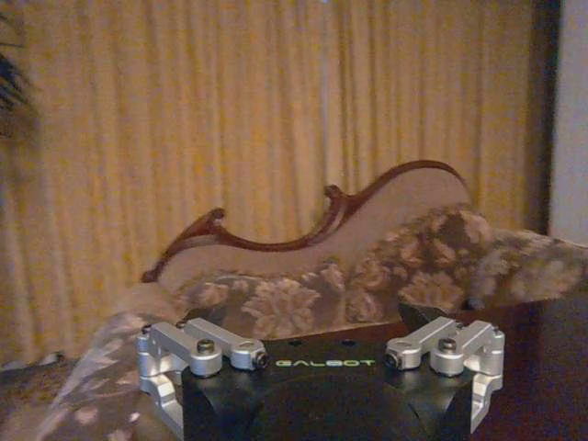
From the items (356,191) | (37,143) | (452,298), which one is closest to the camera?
(452,298)

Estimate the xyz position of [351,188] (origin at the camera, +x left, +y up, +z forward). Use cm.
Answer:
(-35.9, 23.1, 232.6)

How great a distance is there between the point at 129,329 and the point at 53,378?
1239 mm

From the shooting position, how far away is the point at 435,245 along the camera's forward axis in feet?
5.229

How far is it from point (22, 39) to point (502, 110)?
2.943 m

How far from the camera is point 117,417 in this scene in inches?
27.90

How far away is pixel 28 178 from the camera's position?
184.2cm

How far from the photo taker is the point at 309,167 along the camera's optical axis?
221.3 cm

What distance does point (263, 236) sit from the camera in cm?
224.0

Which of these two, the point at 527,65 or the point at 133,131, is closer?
the point at 133,131

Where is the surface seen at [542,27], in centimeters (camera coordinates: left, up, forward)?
(-175.8, 140.8, 255.4)

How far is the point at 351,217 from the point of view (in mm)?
1791

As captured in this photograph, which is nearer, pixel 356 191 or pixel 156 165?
pixel 156 165

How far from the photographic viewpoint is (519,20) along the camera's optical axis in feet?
8.284

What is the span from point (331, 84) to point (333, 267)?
1.230 m

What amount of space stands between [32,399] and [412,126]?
2638mm

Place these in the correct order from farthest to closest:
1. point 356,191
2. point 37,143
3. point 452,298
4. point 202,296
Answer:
point 356,191 → point 37,143 → point 452,298 → point 202,296

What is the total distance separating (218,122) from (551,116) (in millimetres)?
2422

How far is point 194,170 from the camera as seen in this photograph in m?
2.064

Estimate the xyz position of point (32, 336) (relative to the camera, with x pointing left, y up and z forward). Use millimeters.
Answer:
(1426, -608, 1939)

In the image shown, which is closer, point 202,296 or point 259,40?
point 202,296

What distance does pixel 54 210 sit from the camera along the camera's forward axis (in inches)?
74.64

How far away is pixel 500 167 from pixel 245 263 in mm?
2094
